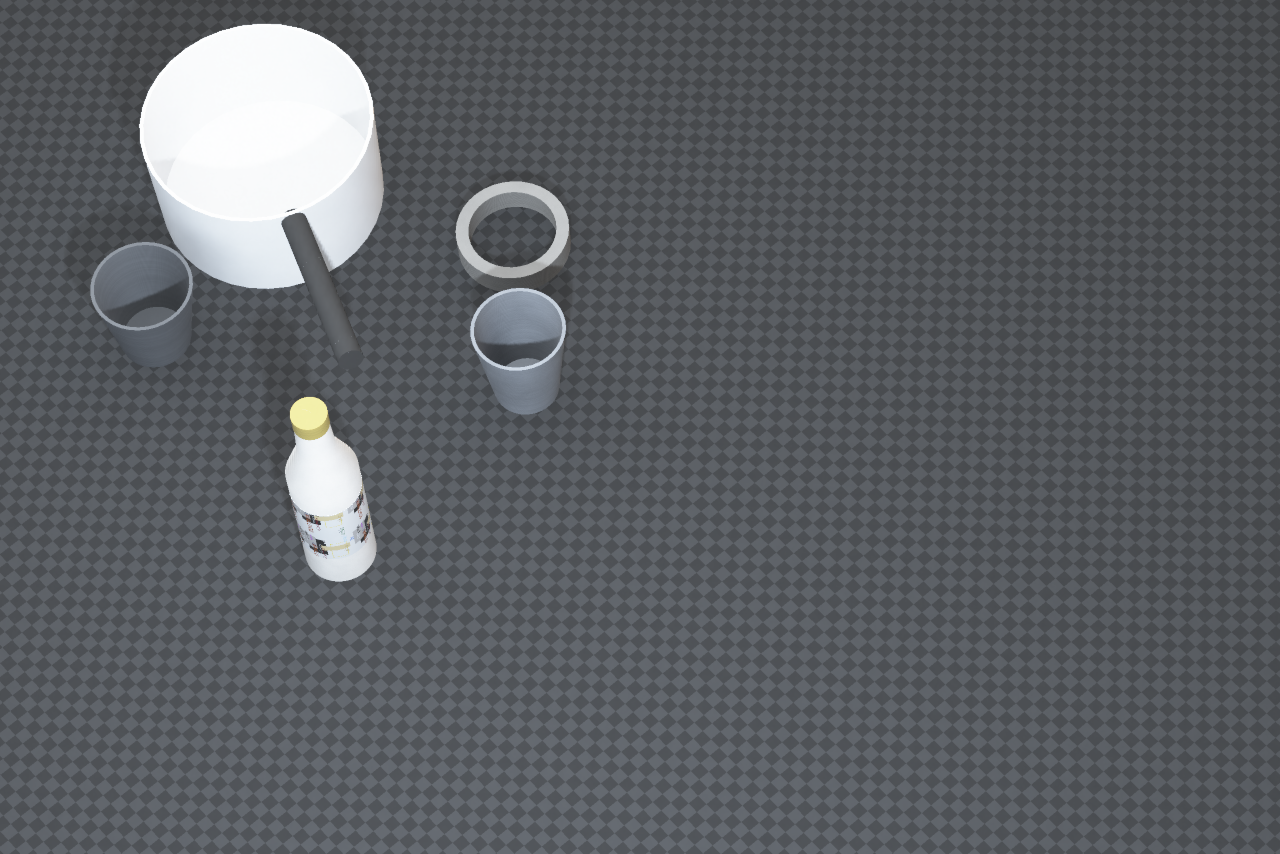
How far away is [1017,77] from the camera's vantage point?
160.87 inches

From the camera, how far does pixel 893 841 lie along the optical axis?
373.6 cm

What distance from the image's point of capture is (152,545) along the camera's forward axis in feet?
12.811

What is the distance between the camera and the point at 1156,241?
13.112ft

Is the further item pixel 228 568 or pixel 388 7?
pixel 388 7

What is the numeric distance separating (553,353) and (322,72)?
372mm

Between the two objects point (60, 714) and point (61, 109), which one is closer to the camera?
point (60, 714)

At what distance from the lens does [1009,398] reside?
3929 millimetres

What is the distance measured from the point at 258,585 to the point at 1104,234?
2.573 feet

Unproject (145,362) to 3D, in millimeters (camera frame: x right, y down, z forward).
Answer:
(-422, -55, 3980)

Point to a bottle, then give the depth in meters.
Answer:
(328, 496), 3.755 meters

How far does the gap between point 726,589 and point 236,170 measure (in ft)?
1.963

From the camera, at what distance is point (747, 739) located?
3787mm

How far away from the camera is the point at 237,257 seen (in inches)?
156.65

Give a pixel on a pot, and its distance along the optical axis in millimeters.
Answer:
(267, 163), 4080 millimeters

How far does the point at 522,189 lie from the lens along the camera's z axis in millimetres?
4029

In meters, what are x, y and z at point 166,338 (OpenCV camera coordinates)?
(-0.400, -0.075, 3.940)

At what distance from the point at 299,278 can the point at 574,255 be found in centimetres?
23.7
